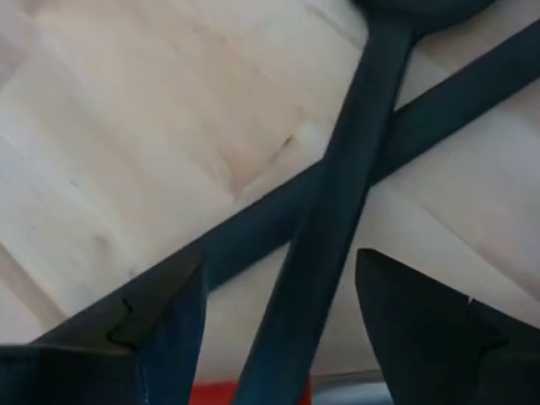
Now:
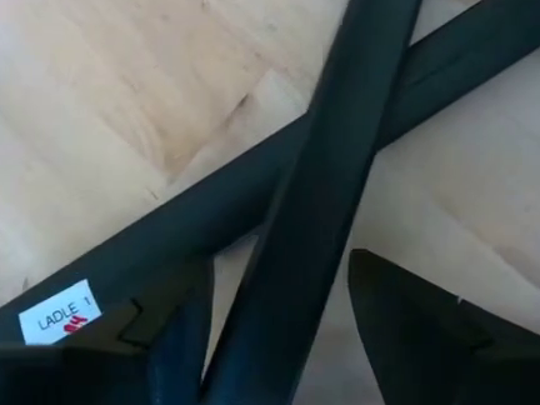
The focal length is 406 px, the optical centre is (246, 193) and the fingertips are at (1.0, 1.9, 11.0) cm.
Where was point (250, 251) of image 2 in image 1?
[284, 258]
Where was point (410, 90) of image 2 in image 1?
[404, 136]
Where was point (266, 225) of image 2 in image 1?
[294, 239]
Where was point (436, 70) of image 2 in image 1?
[417, 126]
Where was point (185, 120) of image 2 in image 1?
[246, 156]
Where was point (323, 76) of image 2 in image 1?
[334, 132]
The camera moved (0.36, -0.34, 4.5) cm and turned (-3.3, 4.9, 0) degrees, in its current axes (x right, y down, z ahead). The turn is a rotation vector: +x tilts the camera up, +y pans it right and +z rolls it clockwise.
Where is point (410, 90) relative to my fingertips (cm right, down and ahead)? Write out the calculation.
Same point in image 1: (404, 136)
Lens distortion: small
Without the rotation = (404, 136) rotated by (3.3, -4.9, 0) degrees = (367, 114)
Disparity in x = 367 − 410 = -43 px
Pixels from centre = 367 − 246 = 121 px
Depth = (focal length × move right − pixels from centre × move ahead) / disparity = (406 × 0.36 − 121 × 4.5) / (-43) = (146.16 − 544.5) / (-43) = -398.34 / (-43) = 9.3 cm
Right of the camera = (x − centre x) × depth / focal length = (410 − 246) × 9.3 / 406 = 3.8 cm
Down from the camera = (y − centre y) × depth / focal length = (90 − 193) × 9.3 / 406 = -2.4 cm
Offset = (right, down, depth) − fingertips = (3.8, -2.4, 9.3) − (1.0, 1.9, 11.0) = (2.8, -4.3, -1.7) cm
Would the fingertips close on that exact spot? no
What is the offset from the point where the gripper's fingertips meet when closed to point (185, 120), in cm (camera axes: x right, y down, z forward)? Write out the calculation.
Same point in image 1: (246, 156)
Lens distortion: small
Without the rotation = (246, 156) rotated by (3.3, -4.9, 0) degrees = (211, 132)
Disparity in x = 211 − 185 = 26 px
Pixels from centre = 211 − 246 = -35 px
Depth = (focal length × move right − pixels from centre × move ahead) / disparity = (406 × 0.36 − (-35) × 4.5) / 26 = (146.16 − (-157.5)) / 26 = 303.66 / 26 = 11.7 cm
Right of the camera = (x − centre x) × depth / focal length = (185 − 246) × 11.7 / 406 = -1.8 cm
Down from the camera = (y − centre y) × depth / focal length = (120 − 193) × 11.7 / 406 = -2.1 cm
Offset = (right, down, depth) − fingertips = (-1.8, -2.1, 11.7) − (1.0, 1.9, 11.0) = (-2.8, -4.0, 0.7) cm
Would the fingertips close on that exact spot? no
